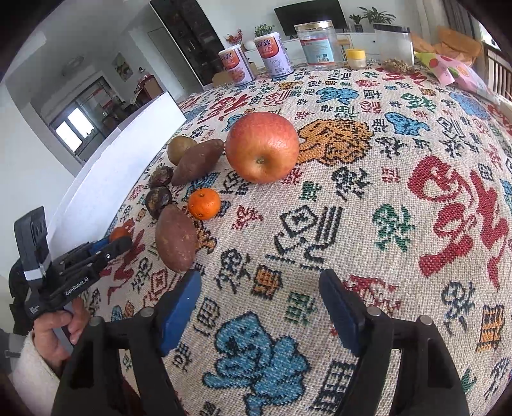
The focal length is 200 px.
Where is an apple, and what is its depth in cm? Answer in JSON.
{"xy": [262, 147], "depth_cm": 14.9}
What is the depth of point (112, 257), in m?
0.18
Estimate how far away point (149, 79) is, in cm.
289.9
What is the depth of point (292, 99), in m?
0.28
